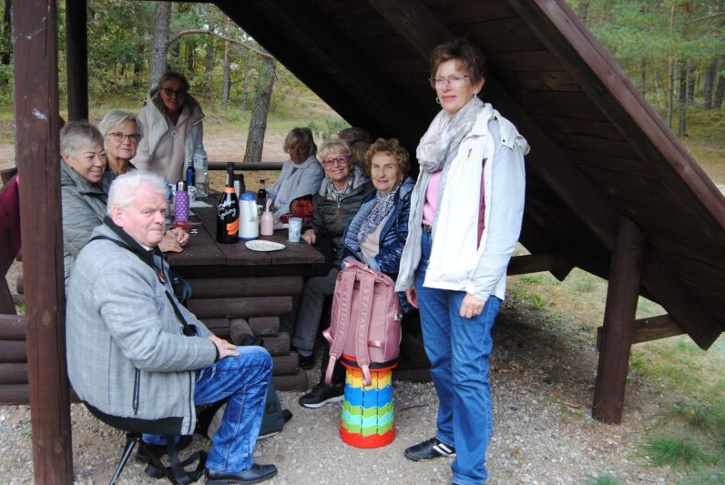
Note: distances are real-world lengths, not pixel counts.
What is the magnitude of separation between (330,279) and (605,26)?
18.1m

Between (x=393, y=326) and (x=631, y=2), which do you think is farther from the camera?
(x=631, y=2)

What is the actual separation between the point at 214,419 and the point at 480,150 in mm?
1817

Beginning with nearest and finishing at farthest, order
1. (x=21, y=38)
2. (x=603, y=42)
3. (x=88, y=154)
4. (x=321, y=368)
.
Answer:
(x=21, y=38), (x=88, y=154), (x=321, y=368), (x=603, y=42)

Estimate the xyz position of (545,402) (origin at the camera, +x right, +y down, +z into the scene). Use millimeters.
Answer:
(1131, 994, 4629)

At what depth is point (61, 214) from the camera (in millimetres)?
3090

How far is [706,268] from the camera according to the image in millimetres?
3751

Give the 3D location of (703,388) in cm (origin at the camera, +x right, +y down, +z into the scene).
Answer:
(230, 98, 506)

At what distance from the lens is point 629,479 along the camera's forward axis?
3791 millimetres

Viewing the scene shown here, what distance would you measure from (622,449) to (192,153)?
157 inches

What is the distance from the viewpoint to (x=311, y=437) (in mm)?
3991

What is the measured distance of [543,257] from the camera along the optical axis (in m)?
5.34

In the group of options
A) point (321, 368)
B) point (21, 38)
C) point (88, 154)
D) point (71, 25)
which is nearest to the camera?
point (21, 38)

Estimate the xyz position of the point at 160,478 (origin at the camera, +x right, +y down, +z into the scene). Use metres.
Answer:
(-0.95, 1.11, 3.46)

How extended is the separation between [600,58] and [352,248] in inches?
75.4

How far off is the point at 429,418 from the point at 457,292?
4.42ft

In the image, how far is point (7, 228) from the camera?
404 centimetres

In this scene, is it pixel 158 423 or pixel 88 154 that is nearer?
pixel 158 423

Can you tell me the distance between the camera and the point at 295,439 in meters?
3.96

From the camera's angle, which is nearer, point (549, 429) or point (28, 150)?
point (28, 150)

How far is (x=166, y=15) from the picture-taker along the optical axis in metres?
13.1

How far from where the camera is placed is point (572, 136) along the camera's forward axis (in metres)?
3.68

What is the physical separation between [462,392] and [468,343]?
242 millimetres
